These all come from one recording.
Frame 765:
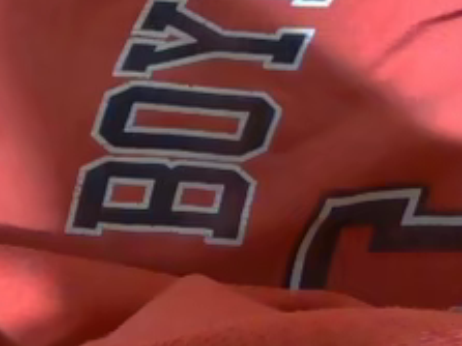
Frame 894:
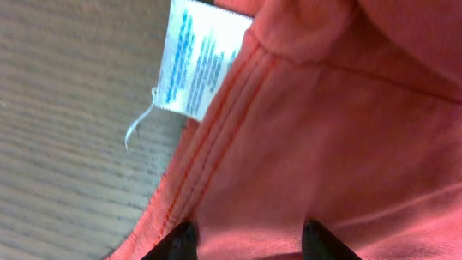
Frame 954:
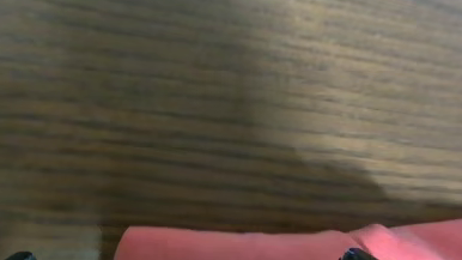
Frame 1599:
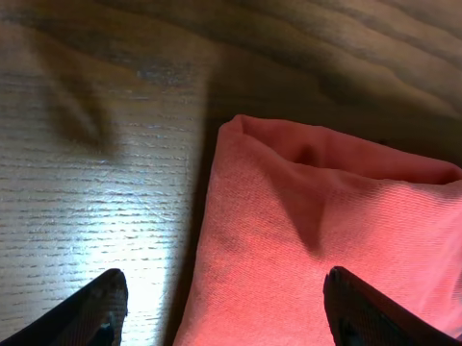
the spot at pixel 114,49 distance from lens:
11.3cm.
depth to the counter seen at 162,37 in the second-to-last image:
13.2cm.
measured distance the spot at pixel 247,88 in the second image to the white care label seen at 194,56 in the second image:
1.8cm.
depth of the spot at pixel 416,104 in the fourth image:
17.0cm.
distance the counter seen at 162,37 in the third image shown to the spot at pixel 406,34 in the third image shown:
10.5cm.
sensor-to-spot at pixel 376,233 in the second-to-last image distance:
15.2cm.
